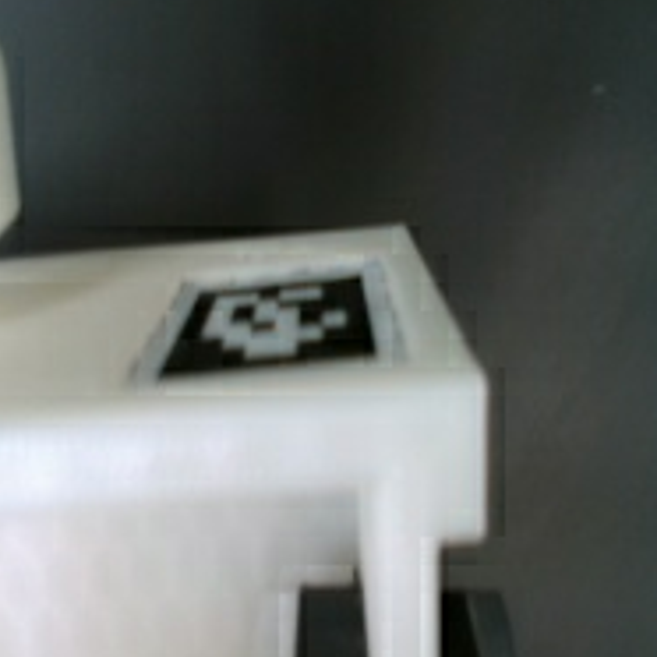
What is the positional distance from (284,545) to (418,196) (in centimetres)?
5.7

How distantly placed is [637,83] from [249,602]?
11.6 cm

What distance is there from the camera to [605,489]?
0.493 ft

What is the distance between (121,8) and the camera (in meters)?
0.117

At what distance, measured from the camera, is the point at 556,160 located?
0.134m

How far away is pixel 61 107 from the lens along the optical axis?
120 mm

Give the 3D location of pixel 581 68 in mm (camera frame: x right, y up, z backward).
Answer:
(60, 34, -131)

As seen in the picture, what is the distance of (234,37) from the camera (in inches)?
4.78

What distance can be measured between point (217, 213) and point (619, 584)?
12.4 cm

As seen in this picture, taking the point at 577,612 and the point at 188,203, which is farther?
the point at 577,612

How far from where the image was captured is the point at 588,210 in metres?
0.137

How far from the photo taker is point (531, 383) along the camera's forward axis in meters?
0.143

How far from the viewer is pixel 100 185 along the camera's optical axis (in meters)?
0.124

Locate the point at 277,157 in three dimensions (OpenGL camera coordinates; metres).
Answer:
(-0.012, 0.022, -0.127)

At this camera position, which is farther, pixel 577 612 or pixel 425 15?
pixel 577 612

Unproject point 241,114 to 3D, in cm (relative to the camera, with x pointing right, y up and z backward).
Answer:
(-1.9, 2.7, -12.4)

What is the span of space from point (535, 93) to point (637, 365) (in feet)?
0.168

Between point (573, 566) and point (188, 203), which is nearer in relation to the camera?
point (188, 203)

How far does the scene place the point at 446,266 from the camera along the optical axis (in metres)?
0.135

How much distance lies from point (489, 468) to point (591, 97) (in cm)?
5.7

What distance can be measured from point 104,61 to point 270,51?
35 millimetres
